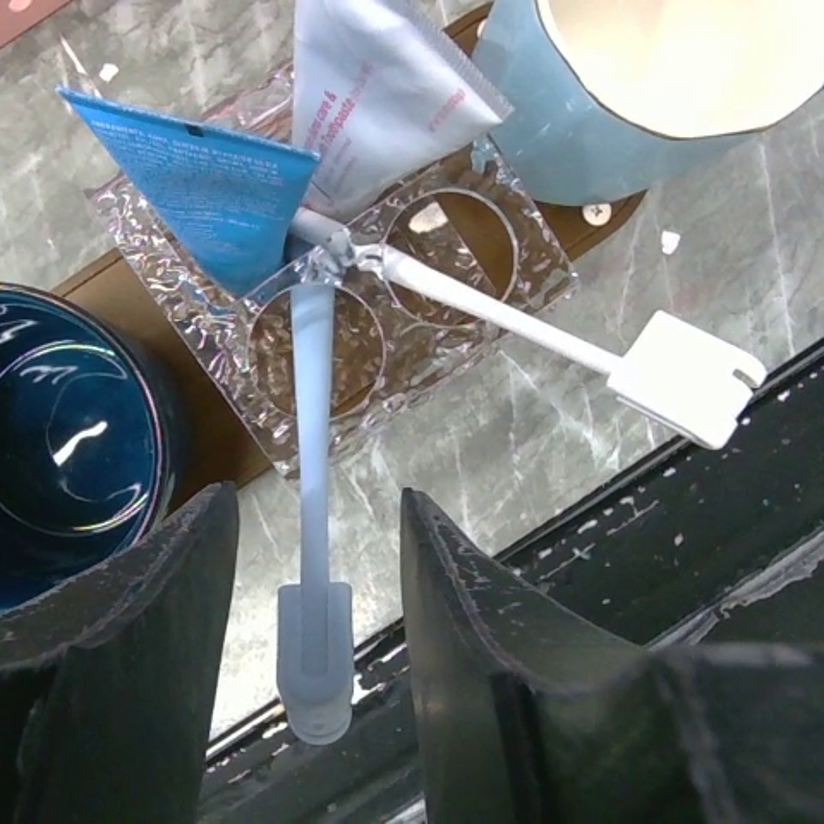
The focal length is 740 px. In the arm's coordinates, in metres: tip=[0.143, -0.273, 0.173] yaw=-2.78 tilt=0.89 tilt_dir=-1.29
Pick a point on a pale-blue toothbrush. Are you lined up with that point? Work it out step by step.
Pale-blue toothbrush: at (315, 431)
Where the gripper would land, going straight down: (305, 481)
Error right in the image ≈ 0.001 m
Error up in the image ≈ 0.014 m
Image right, in the arm's axes = (cos(yaw), sin(yaw)) = (cos(-2.78), sin(-2.78)) = (-0.935, -0.354)
Image up, in the arm's axes = (-sin(yaw), cos(yaw)) = (0.354, -0.935)
Move = error right × image right + error up × image up = 0.001 × (-0.935, -0.354) + 0.014 × (0.354, -0.935) = (0.004, -0.013) m
Goal = tip + move = (0.143, -0.273) + (0.004, -0.013) = (0.147, -0.286) m
Length of the move = √(0.004² + (-0.013)²) = 0.014 m
Lined up (within 0.02 m)? 0.014 < 0.02, so yes
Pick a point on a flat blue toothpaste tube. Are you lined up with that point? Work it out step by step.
Flat blue toothpaste tube: at (196, 181)
Where the gripper would land, going straight down: (305, 481)
Error right in the image ≈ -0.026 m
Error up in the image ≈ 0.065 m
Image right, in the arm's axes = (cos(yaw), sin(yaw)) = (cos(-2.78), sin(-2.78)) = (-0.935, -0.354)
Image up, in the arm's axes = (-sin(yaw), cos(yaw)) = (0.354, -0.935)
Move = error right × image right + error up × image up = -0.026 × (-0.935, -0.354) + 0.065 × (0.354, -0.935) = (0.047, -0.052) m
Goal = tip + move = (0.143, -0.273) + (0.047, -0.052) = (0.190, -0.325) m
Length of the move = √(0.047² + (-0.052)²) = 0.070 m
Lined up (within 0.02 m)? 0.070 ≥ 0.02, so no
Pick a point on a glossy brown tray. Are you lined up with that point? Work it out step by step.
Glossy brown tray: at (208, 438)
Where the gripper would land, going straight down: (305, 481)
Error right in the image ≈ -0.033 m
Error up in the image ≈ 0.008 m
Image right, in the arm's axes = (cos(yaw), sin(yaw)) = (cos(-2.78), sin(-2.78)) = (-0.935, -0.354)
Image up, in the arm's axes = (-sin(yaw), cos(yaw)) = (0.354, -0.935)
Move = error right × image right + error up × image up = -0.033 × (-0.935, -0.354) + 0.008 × (0.354, -0.935) = (0.034, 0.004) m
Goal = tip + move = (0.143, -0.273) + (0.034, 0.004) = (0.177, -0.269) m
Length of the move = √(0.034² + 0.004²) = 0.034 m
Lined up (within 0.02 m)? 0.034 ≥ 0.02, so no
